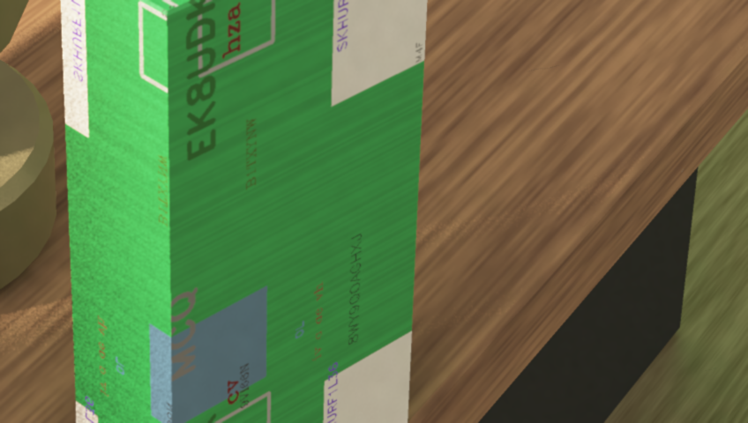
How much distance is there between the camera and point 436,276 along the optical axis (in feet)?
2.789

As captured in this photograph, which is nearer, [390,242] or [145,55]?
[145,55]

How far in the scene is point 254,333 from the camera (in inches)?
28.33

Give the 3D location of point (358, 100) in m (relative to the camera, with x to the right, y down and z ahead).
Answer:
(-0.004, -0.028, 0.710)

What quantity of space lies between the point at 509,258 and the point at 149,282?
0.192 metres

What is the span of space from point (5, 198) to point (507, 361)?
0.157 metres

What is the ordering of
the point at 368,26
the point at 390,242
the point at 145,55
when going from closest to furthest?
the point at 145,55 → the point at 368,26 → the point at 390,242

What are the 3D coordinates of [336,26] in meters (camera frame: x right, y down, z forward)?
(-0.009, -0.045, 0.691)

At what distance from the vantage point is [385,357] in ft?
2.518

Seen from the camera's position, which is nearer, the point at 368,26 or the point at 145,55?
the point at 145,55

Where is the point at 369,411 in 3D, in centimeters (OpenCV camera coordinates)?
(-0.1, 5.5, 77.3)

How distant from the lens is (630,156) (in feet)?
2.981

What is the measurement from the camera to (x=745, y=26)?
38.57 inches

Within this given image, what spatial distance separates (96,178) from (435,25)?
0.301 meters

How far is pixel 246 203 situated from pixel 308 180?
21mm

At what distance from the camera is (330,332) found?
2.440 ft

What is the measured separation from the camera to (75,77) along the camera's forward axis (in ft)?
2.235

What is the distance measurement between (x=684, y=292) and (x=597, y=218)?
155.3 cm

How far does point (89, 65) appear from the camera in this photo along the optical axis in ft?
2.214

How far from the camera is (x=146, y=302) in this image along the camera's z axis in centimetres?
69.7

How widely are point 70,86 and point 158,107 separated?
0.111 ft

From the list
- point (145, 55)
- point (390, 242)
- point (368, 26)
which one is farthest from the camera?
point (390, 242)
